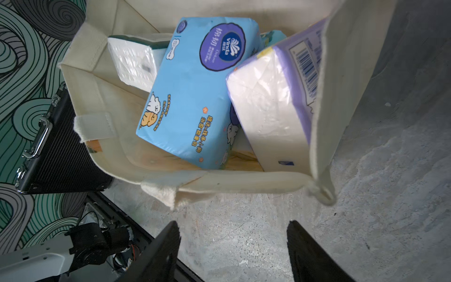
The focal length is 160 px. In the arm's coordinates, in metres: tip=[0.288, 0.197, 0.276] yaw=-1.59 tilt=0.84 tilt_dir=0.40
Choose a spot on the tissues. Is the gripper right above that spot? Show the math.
Tissues: at (195, 98)
Going straight down, the gripper lands at: (283, 201)
Offset right in the picture: about -0.047 m
Offset up in the picture: about 0.103 m
Picture right, in the arm's axes = (cos(yaw), sin(yaw)) = (cos(-1.59), sin(-1.59)) = (-0.019, -1.000)
Picture up, in the arm's axes = (-sin(yaw), cos(yaw)) = (1.000, -0.019)
Move = offset right * picture right + offset up * picture up = -0.047 * (-0.019, -1.000) + 0.103 * (1.000, -0.019) = (0.104, 0.045) m
Goal = tip + move = (0.288, 0.197) + (0.104, 0.045) = (0.392, 0.242) m
Distance to move = sqrt(0.104^2 + 0.045^2) = 0.113 m
Lined up (within 0.02 m)? 0.113 >= 0.02, so no
